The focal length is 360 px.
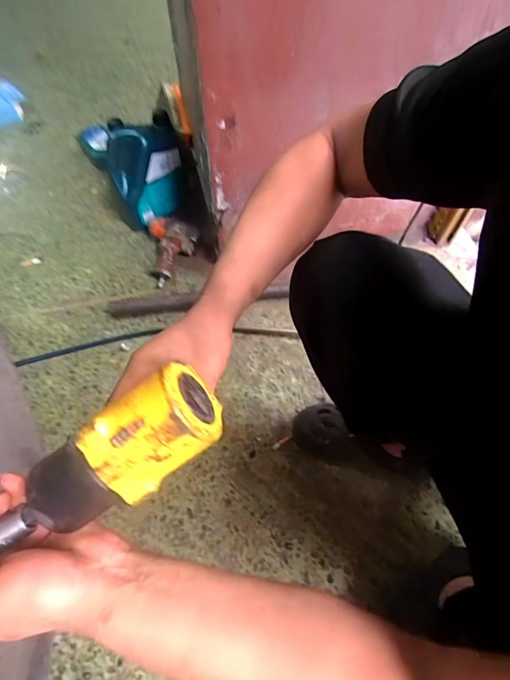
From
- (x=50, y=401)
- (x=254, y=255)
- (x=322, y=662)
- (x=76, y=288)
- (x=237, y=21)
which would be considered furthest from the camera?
(x=76, y=288)

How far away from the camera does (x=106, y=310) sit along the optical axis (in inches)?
35.70

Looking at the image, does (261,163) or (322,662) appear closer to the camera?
(322,662)

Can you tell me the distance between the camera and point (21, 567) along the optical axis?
23.9 centimetres

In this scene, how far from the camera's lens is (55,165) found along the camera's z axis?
1.155 m

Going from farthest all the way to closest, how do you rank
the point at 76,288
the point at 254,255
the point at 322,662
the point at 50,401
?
the point at 76,288 → the point at 50,401 → the point at 254,255 → the point at 322,662

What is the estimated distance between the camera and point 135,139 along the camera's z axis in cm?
88.9

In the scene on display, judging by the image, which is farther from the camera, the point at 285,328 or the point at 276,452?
the point at 285,328

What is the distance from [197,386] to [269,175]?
0.246 meters

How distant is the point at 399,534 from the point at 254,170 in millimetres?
803

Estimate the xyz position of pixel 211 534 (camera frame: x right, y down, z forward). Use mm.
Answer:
(-81, 358, 656)

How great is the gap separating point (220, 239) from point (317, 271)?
0.506 m

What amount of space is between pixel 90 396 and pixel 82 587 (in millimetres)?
598

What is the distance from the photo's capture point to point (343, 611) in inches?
10.87

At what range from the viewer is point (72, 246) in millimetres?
1012

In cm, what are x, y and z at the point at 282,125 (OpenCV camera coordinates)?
(5.7, -44.5, 73.8)

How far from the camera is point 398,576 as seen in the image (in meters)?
0.624

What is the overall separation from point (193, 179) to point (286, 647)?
1198 mm

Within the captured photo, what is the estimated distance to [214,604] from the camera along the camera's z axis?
0.262 meters

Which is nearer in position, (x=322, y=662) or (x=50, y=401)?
(x=322, y=662)

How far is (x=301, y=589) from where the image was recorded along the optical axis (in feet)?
0.945

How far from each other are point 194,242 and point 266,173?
0.625 meters

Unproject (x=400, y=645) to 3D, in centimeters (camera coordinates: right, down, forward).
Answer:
(10.5, 22.0, 25.7)
